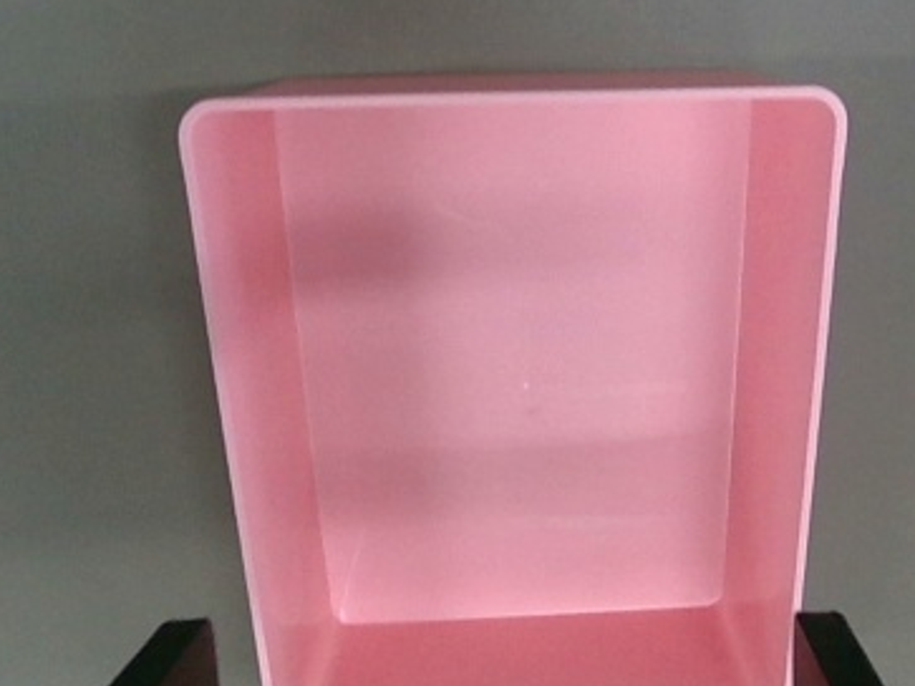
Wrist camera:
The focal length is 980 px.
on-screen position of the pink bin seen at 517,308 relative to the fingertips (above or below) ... above
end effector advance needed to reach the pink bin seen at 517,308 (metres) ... 0.323
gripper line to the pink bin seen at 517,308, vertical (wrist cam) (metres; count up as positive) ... 0.006
